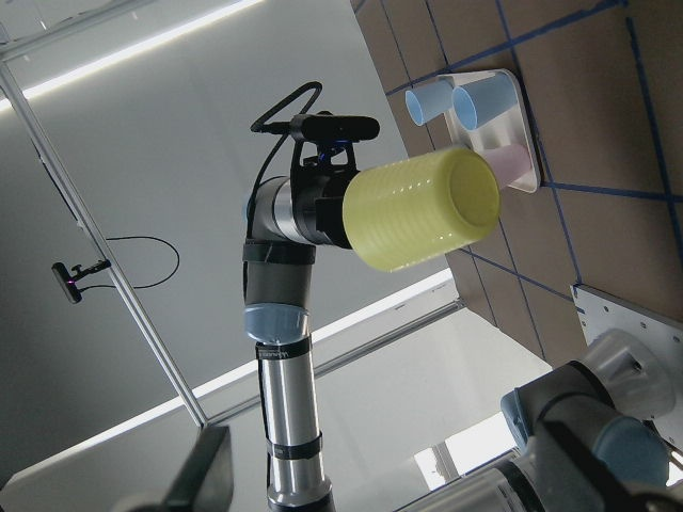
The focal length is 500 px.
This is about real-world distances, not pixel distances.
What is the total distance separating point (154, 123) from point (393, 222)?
68.93 inches

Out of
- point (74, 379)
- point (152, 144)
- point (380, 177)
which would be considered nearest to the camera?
point (380, 177)

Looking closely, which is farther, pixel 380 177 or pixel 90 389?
pixel 90 389

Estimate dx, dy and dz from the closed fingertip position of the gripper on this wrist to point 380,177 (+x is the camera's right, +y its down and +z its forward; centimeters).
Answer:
(1.1, -10.7, 15.1)

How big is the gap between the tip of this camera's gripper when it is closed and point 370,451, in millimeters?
2259

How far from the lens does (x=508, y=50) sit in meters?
0.775

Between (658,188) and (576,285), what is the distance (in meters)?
0.318

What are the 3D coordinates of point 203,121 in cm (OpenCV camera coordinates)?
(-52.3, -50.4, 184.9)

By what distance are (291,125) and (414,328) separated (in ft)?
5.124

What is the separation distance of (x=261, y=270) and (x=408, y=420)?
1.884 metres

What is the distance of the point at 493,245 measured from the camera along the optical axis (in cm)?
118.3

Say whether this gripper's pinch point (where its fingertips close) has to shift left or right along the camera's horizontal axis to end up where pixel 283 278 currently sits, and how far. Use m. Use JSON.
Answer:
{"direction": "left", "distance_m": 0.075}

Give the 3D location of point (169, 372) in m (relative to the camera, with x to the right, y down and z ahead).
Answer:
(-0.539, 0.361, 1.534)

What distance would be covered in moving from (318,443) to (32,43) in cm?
127.6

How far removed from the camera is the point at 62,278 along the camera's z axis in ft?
4.337

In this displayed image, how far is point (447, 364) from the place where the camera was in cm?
217.0

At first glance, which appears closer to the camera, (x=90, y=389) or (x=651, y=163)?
(x=651, y=163)

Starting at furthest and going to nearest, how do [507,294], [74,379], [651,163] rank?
[74,379] > [507,294] > [651,163]

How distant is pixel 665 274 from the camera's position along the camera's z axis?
0.660 meters

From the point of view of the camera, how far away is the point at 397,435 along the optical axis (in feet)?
7.352

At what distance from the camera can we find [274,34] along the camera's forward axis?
1803 millimetres

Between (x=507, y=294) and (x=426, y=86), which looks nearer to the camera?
(x=426, y=86)

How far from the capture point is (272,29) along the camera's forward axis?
70.75 inches

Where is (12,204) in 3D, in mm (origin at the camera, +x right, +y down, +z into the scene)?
(-1381, -216, 2060)

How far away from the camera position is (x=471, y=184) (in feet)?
0.900

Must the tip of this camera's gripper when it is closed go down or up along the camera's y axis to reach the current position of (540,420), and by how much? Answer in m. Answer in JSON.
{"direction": "down", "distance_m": 0.182}

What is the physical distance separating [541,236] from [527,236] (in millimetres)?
53
